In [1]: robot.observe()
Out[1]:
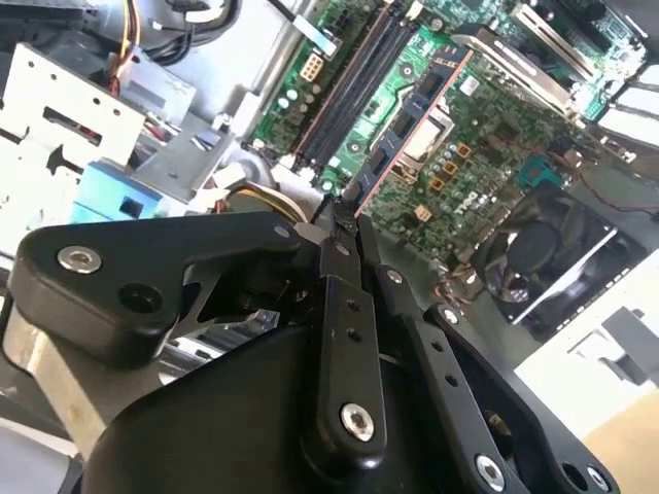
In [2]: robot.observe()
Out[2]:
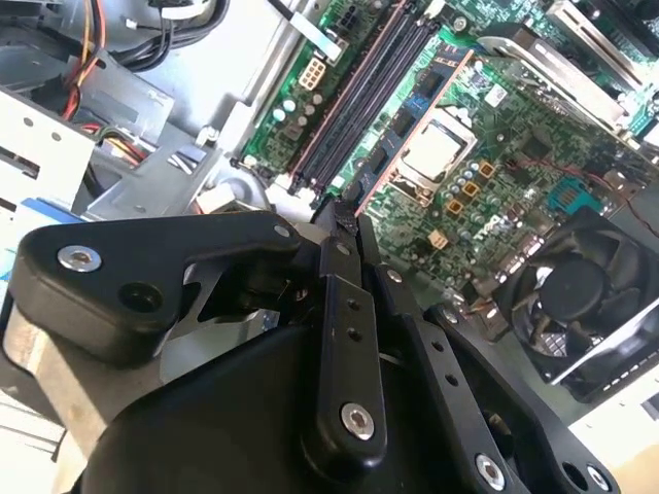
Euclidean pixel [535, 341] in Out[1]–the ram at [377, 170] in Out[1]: 19.7cm
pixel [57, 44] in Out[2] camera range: 24.3cm
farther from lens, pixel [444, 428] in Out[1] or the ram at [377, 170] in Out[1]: The ram at [377, 170] in Out[1]
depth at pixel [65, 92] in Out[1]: 19.6cm
